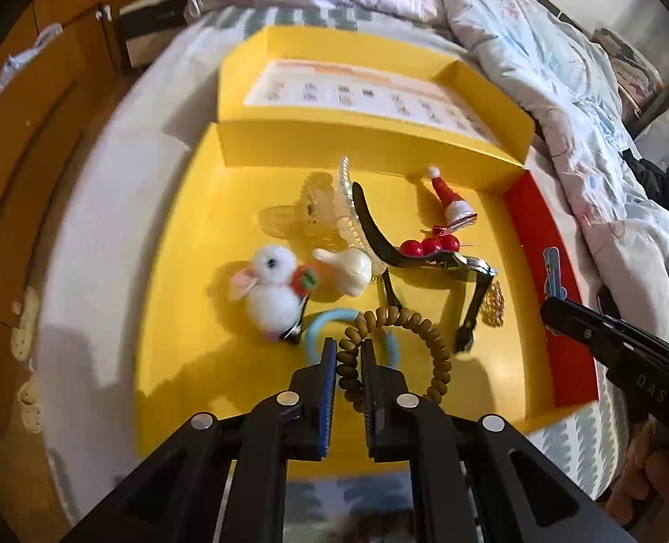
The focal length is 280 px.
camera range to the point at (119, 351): 15.7 centimeters.
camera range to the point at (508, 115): 25.0 centimeters.
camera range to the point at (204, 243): 20.6 centimeters.
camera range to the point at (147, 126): 24.1 centimeters.
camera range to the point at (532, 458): 4.3 centimeters.
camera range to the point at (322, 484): 15.7 centimeters.
